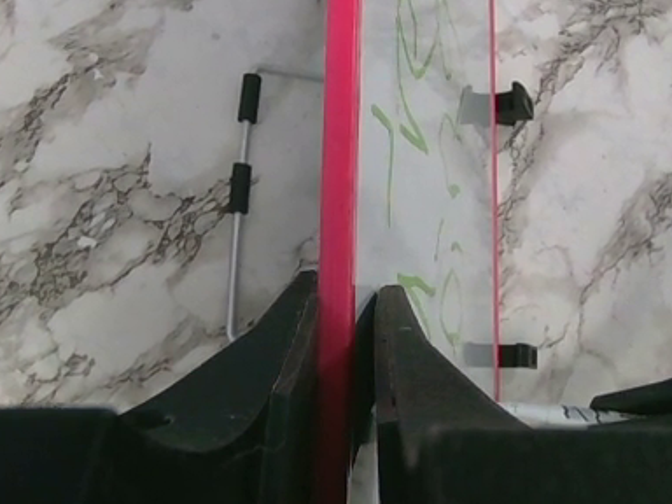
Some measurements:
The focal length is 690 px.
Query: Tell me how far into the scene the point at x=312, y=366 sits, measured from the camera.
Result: 11.2 centimeters
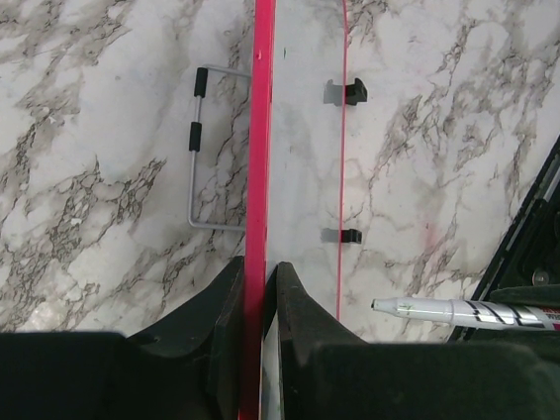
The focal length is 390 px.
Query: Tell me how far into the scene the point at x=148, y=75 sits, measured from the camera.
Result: 35.2 centimeters
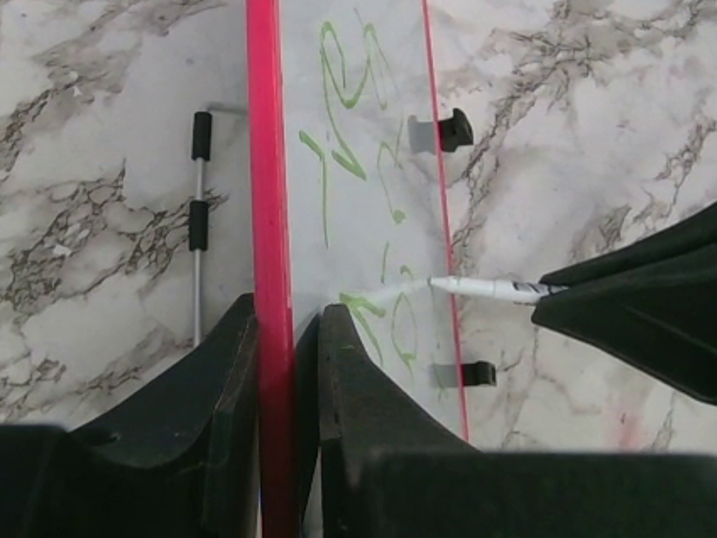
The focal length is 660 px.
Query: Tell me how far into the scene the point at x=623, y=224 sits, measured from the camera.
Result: 49.7 centimeters
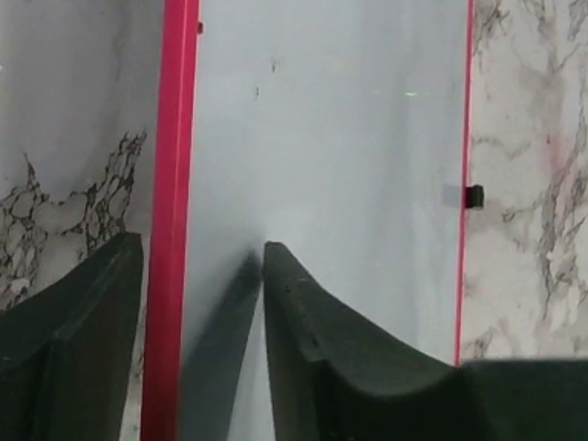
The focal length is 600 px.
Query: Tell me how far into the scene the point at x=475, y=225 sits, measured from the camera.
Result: 41.0 centimeters
